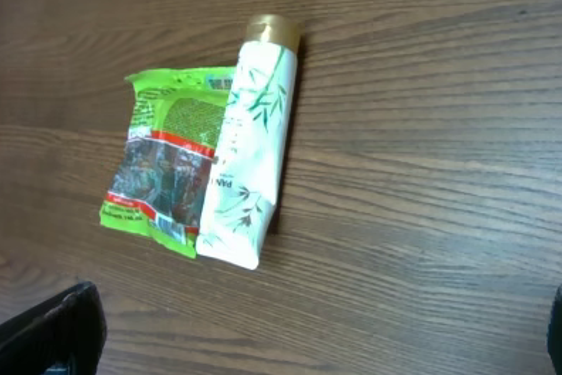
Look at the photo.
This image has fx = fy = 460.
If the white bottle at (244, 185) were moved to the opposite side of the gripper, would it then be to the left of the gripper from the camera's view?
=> no
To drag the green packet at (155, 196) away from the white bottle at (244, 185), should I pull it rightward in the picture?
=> no
